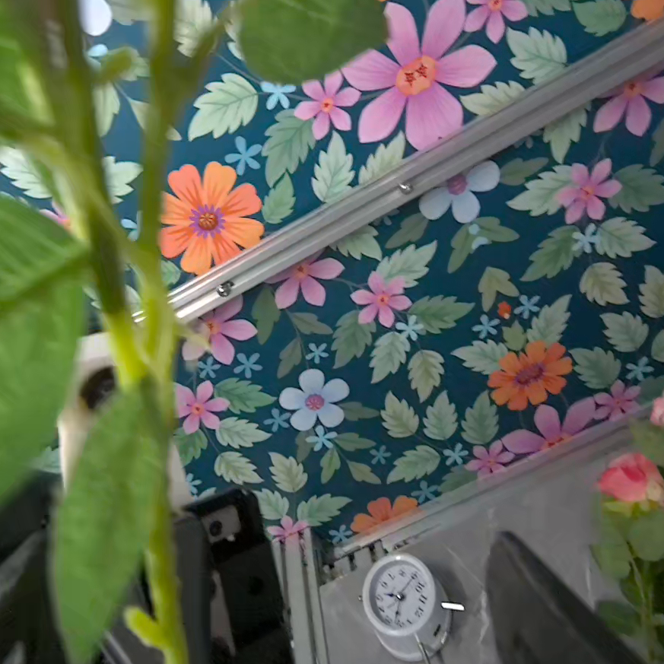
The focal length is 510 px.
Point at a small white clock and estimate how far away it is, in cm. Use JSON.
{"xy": [404, 602], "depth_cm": 53.9}
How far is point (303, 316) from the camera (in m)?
0.593
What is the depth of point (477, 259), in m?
0.576
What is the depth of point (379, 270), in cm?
57.6
